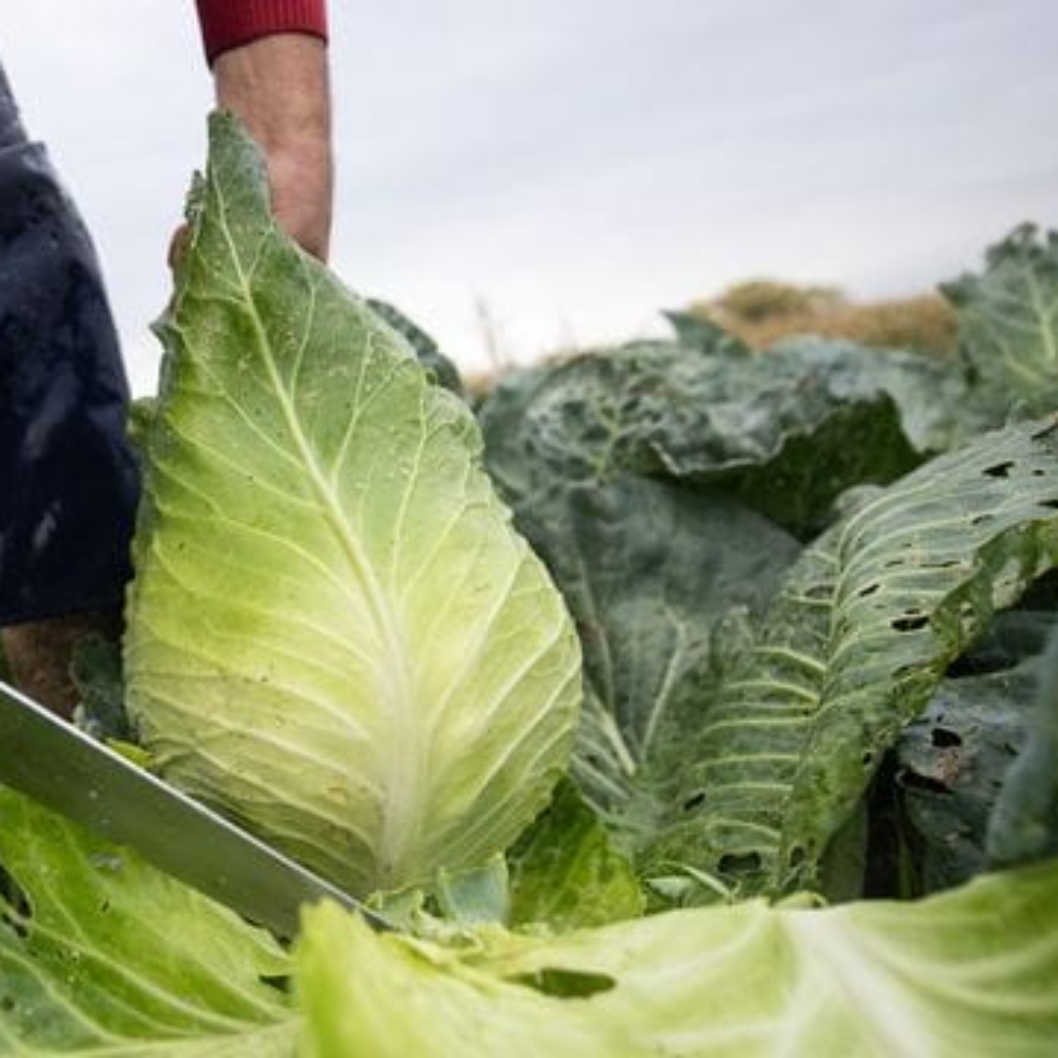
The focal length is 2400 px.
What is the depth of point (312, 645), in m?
0.810
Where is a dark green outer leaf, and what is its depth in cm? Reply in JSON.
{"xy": [856, 653], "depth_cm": 83.7}
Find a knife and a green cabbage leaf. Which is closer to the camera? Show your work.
Knife: at (22, 739), depth ≈ 70.9 cm
Green cabbage leaf: at (330, 574), depth ≈ 82.0 cm
Compare the depths: 70.9 < 82.0
Closer to the camera: knife
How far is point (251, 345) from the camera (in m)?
0.843
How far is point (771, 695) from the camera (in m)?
0.910
